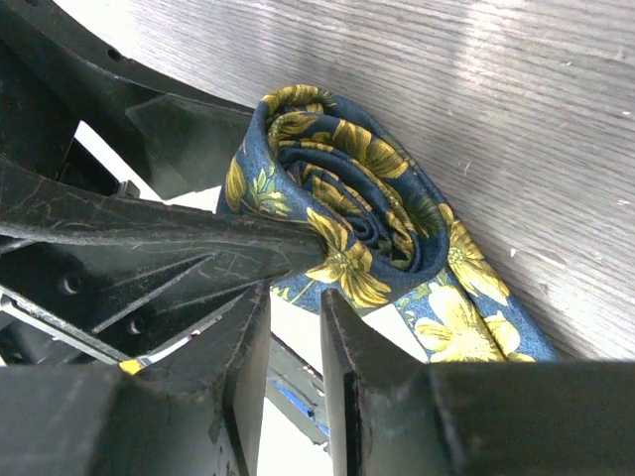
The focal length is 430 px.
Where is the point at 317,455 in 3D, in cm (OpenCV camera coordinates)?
(-0.1, 19.2, 37.4)

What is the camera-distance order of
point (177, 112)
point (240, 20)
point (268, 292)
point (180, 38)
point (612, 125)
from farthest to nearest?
1. point (180, 38)
2. point (240, 20)
3. point (177, 112)
4. point (268, 292)
5. point (612, 125)

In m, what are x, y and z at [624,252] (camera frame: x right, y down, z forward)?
(0.084, 0.004, 0.119)

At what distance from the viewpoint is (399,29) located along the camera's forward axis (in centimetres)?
13.3

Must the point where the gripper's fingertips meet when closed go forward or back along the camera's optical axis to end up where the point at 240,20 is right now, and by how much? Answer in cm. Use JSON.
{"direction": "forward", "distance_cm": 3.1}

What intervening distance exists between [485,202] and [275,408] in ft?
1.05

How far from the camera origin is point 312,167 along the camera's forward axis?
5.74 inches

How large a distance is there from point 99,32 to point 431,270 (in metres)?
0.27

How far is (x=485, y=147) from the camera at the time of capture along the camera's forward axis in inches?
5.22

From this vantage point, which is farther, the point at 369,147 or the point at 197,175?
the point at 197,175

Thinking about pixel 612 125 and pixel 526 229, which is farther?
pixel 526 229

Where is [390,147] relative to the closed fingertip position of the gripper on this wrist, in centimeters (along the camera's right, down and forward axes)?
(3.4, -5.2, 0.2)

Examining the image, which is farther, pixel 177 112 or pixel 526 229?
pixel 177 112

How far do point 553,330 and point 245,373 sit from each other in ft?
0.38

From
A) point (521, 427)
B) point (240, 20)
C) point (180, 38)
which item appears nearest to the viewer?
point (521, 427)

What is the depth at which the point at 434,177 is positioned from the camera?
15.1 centimetres

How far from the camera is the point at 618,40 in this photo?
0.322ft

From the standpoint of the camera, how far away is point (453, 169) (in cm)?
14.4

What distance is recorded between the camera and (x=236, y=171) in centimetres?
14.1

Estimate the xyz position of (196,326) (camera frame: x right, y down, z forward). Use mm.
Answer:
(-42, 31, 149)

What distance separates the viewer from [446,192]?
151mm

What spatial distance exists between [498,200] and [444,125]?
0.097 ft

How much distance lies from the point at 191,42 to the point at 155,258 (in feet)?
0.44

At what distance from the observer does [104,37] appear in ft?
0.91

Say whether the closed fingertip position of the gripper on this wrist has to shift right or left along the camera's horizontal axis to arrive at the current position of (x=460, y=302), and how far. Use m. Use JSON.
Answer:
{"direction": "right", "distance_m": 0.060}

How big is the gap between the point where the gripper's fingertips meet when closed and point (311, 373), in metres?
0.18

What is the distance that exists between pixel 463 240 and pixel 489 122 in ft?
0.13
